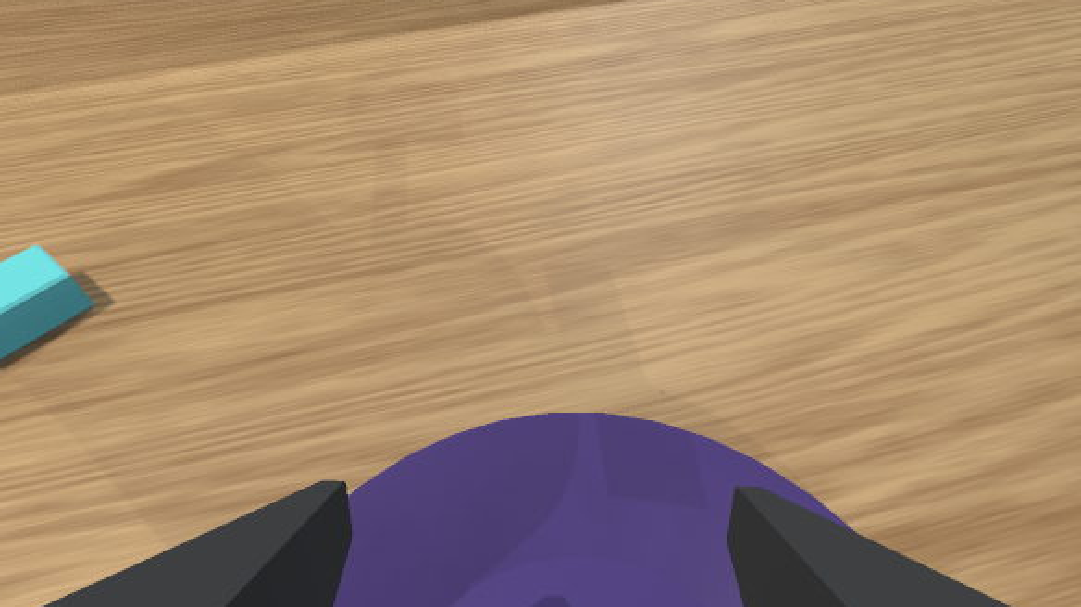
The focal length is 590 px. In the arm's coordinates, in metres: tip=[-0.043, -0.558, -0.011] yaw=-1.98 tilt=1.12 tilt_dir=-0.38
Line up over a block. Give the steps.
Block: pixel (10, 306)
Where the gripper would land if lowered straight down: (549, 604)
Error right in the image ≈ -0.219 m
Error up in the image ≈ 0.108 m
Image right, in the arm's axes = (cos(yaw), sin(yaw)) = (cos(-1.98), sin(-1.98)) = (-0.398, -0.917)
Image up, in the arm's axes = (-sin(yaw), cos(yaw)) = (0.917, -0.398)
Move = error right × image right + error up × image up = -0.219 × (-0.398, -0.917) + 0.108 × (0.917, -0.398) = (0.186, 0.158) m
Goal = tip + move = (-0.043, -0.558) + (0.186, 0.158) = (0.143, -0.400) m
Length of the move = √(0.186² + 0.158²) = 0.244 m
Already lined up (within 0.02 m)? 0.244 ≥ 0.02, so no
